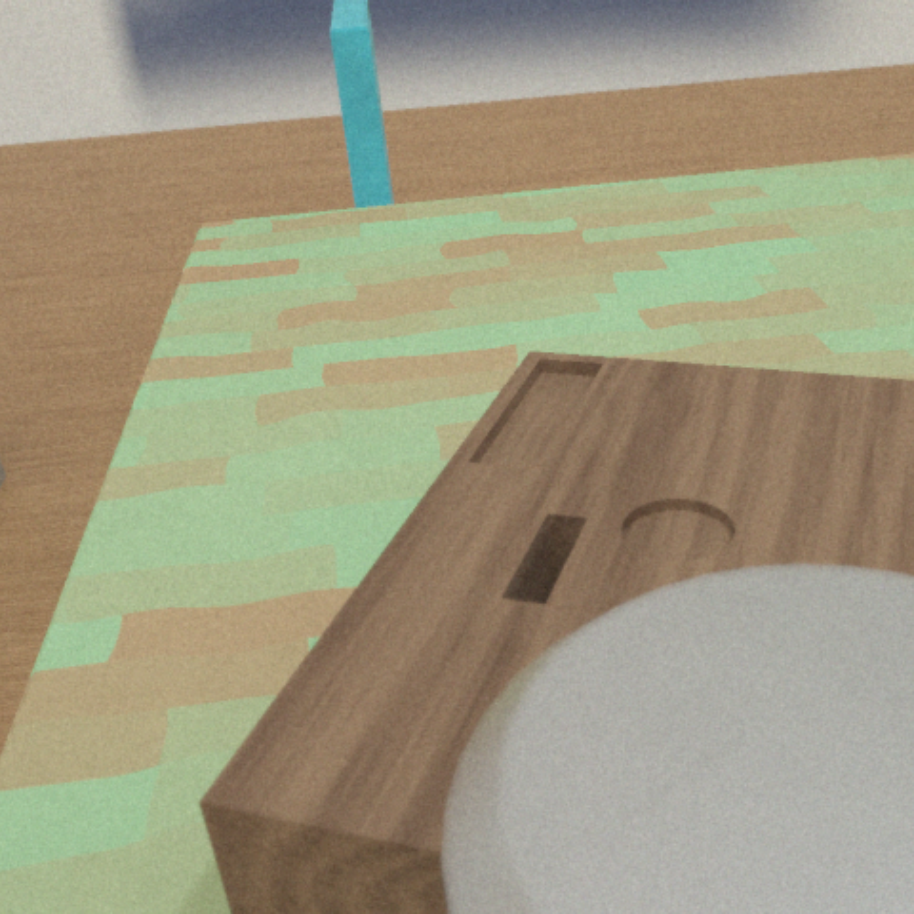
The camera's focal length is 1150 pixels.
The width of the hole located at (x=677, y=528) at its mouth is 28 mm.
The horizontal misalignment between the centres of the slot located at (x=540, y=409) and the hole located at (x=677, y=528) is 75 mm.
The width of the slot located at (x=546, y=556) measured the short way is 11 mm.
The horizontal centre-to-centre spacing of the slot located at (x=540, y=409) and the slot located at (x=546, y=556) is 76 mm.
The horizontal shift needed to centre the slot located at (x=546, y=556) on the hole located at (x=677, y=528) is 33 mm.
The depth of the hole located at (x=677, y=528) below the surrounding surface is 3 mm.
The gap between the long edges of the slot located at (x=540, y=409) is 21 mm.
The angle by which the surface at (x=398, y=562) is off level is 0°.
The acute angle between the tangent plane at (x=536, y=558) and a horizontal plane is 89°.
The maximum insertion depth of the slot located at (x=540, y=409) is 5 mm.
